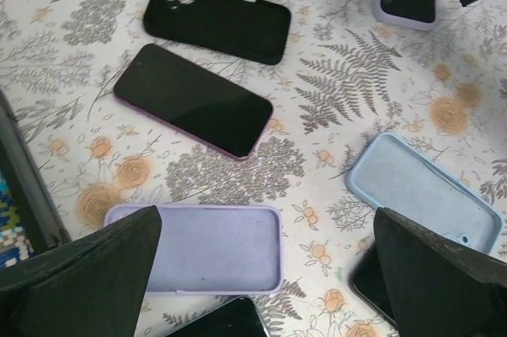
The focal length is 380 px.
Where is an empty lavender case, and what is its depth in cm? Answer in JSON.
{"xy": [210, 248], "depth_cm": 32.4}
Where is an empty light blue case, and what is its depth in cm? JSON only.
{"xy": [424, 191], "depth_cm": 37.3}
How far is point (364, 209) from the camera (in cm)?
36.1
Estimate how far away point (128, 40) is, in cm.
38.8
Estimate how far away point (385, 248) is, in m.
0.133
